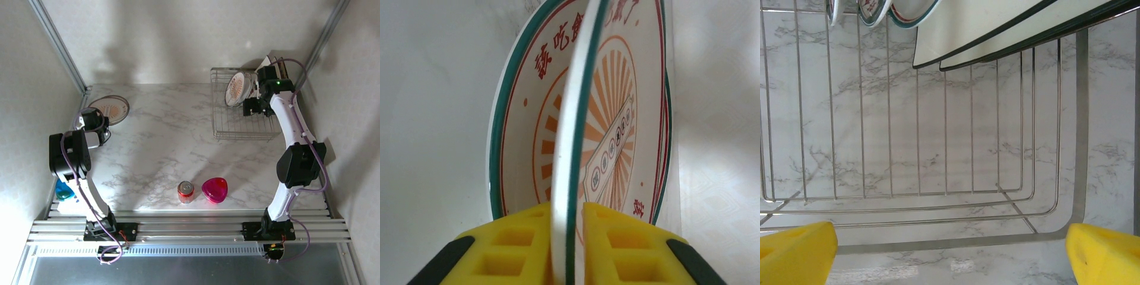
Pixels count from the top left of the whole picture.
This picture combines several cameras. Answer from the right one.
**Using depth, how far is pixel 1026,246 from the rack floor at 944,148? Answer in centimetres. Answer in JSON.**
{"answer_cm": 16.7}

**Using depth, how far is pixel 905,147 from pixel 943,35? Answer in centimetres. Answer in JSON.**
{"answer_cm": 13.2}

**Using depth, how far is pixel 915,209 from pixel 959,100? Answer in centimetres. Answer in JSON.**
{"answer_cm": 14.2}

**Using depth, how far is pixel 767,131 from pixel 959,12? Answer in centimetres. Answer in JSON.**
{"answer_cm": 24.4}

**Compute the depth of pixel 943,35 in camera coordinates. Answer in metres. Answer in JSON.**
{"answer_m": 0.208}

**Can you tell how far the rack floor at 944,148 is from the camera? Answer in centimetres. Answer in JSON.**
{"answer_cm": 28.4}

